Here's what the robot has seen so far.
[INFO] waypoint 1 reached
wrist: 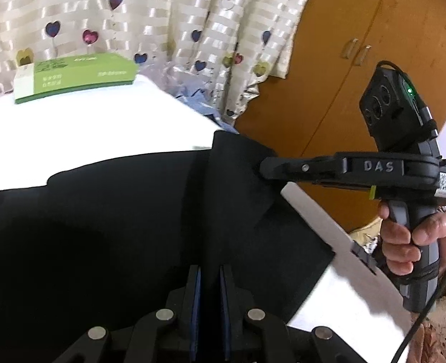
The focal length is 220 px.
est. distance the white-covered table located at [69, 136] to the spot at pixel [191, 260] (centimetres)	20
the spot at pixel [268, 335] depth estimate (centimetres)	6
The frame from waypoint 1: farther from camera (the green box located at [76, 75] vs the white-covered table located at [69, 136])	green box
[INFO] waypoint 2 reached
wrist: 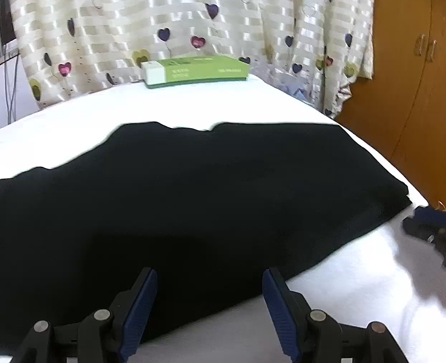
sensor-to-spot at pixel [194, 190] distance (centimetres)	17
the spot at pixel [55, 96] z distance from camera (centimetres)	43
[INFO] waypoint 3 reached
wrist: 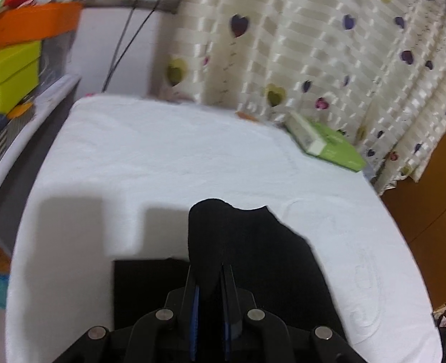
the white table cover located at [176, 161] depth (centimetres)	29
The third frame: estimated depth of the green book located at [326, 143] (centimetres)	48
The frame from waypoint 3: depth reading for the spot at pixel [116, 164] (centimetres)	25
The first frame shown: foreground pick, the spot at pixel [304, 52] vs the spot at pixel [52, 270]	spot at pixel [52, 270]
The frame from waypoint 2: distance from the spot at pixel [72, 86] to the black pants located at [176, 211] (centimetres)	66
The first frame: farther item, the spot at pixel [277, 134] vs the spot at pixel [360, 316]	spot at pixel [277, 134]
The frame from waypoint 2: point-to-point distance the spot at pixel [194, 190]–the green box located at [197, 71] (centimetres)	37
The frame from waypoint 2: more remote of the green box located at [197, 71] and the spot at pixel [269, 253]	green box located at [197, 71]
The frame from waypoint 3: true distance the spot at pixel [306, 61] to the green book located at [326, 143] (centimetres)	27
